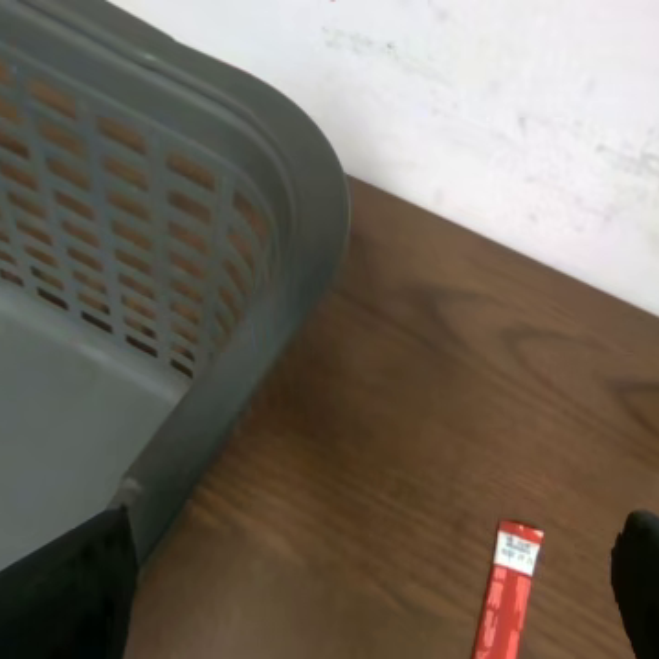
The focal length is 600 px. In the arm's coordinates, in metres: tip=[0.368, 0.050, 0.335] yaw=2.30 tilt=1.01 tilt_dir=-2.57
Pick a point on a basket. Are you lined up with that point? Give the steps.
Basket: pixel (65, 195)
Where the gripper would land if lowered straight down: (241, 644)
Offset right in the image ≈ -0.129 m
Offset up in the image ≈ 0.207 m
Image right, in the arm's axes = (cos(yaw), sin(yaw)) = (cos(2.30), sin(2.30)) = (-0.666, 0.746)
Image up, in the arm's axes = (-sin(yaw), cos(yaw)) = (-0.746, -0.666)
Move = offset right × image right + offset up × image up = -0.129 × (-0.666, 0.746) + 0.207 × (-0.746, -0.666) = (-0.069, -0.234) m
New position = tip + move = (0.368, 0.050) + (-0.069, -0.234) = (0.299, -0.184) m
Distance to move = √((-0.069)² + (-0.234)²) = 0.244 m
Lined up (within 0.02 m)? 0.244 ≥ 0.02, so no
